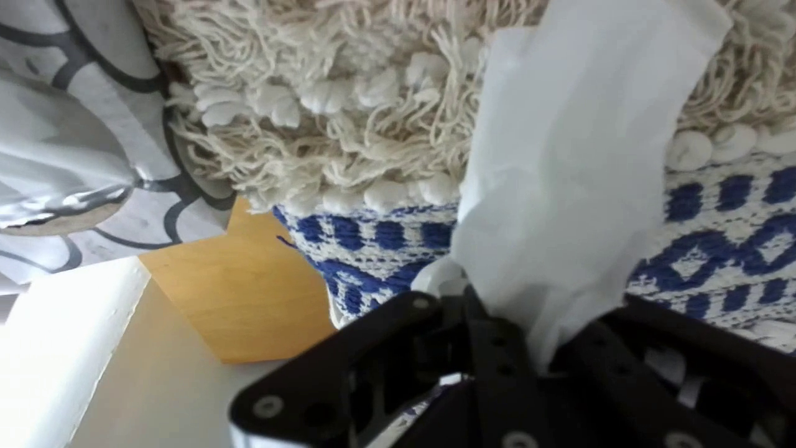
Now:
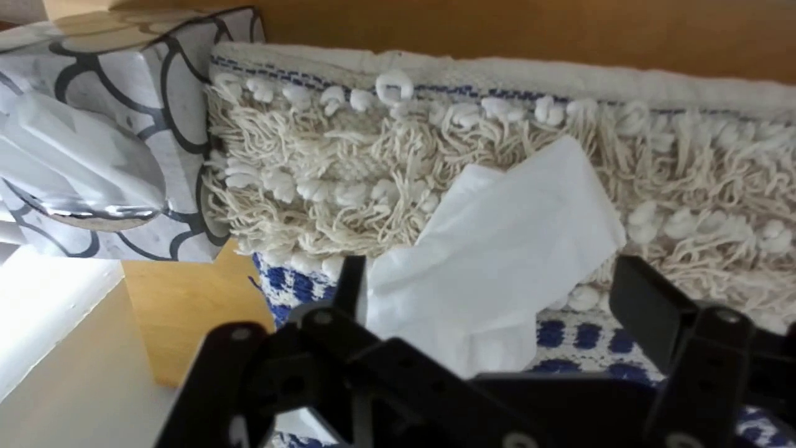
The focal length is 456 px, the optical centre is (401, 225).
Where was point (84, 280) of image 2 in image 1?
[116, 282]
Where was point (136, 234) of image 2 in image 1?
[117, 224]
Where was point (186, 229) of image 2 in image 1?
[176, 199]
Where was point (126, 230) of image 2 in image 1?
[102, 223]
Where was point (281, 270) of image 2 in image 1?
[314, 219]
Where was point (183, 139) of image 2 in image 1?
[119, 73]
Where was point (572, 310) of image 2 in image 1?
[713, 163]
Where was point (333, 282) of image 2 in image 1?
[384, 216]
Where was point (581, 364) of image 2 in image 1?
[726, 231]
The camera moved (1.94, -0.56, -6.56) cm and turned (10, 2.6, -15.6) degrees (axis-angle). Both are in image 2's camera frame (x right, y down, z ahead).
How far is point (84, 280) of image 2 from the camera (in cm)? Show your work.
In image 1: (116, 282)
Lens distortion: small
Corrected for the turn = (116, 282) rotated by (-10, -2.6, 15.6) degrees = (63, 280)
Parallax in x = 63 − 84 = -21 px
Pixels from centre = 63 − 401 = -338 px
Depth = (focal length × move right − pixels from centre × move ahead) / parallax = (456 × 1.94 − (-338) × (-6.56)) / (-21) = (884.64 − 2217.28) / (-21) = -1332.64 / (-21) = 63.5 cm
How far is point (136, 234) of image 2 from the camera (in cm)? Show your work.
In image 1: (117, 224)
Lens distortion: small
Corrected for the turn = (117, 224) rotated by (-10, -2.6, 15.6) degrees = (88, 222)
Parallax in x = 88 − 136 = -48 px
Pixels from centre = 88 − 401 = -313 px
Depth = (focal length × move right − pixels from centre × move ahead) / parallax = (456 × 1.94 − (-313) × (-6.56)) / (-48) = (884.64 − 2053.28) / (-48) = -1168.64 / (-48) = 24.3 cm
